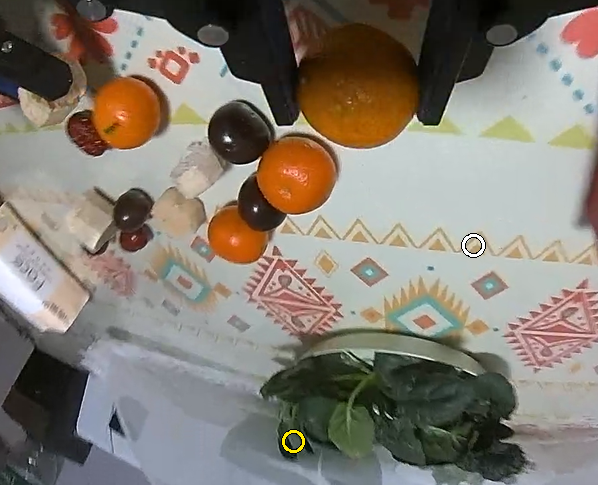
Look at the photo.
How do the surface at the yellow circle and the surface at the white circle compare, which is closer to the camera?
the surface at the white circle
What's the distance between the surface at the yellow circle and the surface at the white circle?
around 9.3 in
